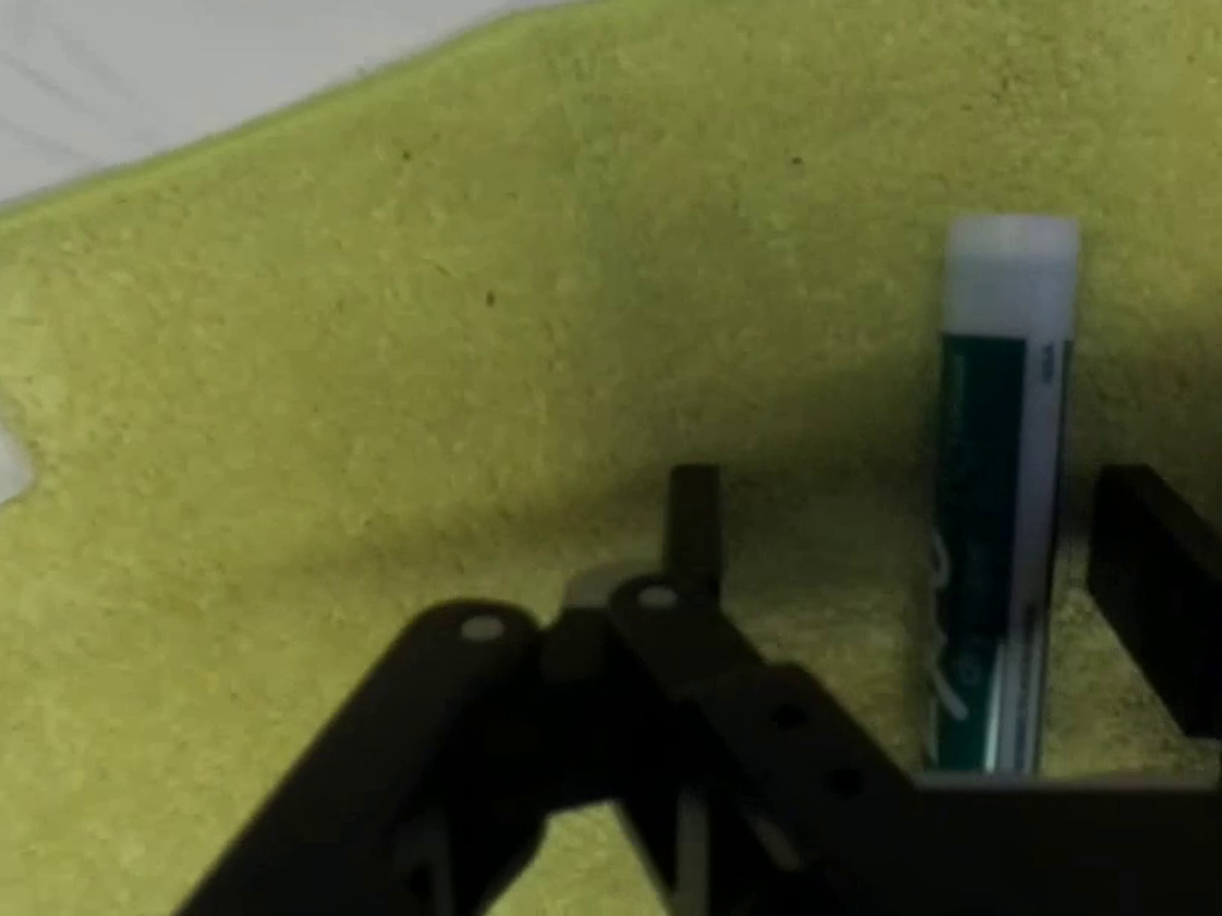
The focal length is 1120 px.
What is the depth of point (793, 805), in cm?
8.4
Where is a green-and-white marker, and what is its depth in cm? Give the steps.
Position in the image: (989, 473)
Endpoints: (934, 491), (1062, 499)
Apparent size = √((1062 - 934)² + (499 - 491)²) = 128 px
Actual size ≈ 1.8 cm
Distance from the camera = focal length · actual size / apparent size = 1120 · 1.8 / 128 = 15.8 cm
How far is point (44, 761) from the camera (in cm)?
18.4
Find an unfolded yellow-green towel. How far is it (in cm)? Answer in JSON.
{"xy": [338, 355], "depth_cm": 17.4}
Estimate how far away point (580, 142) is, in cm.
16.8
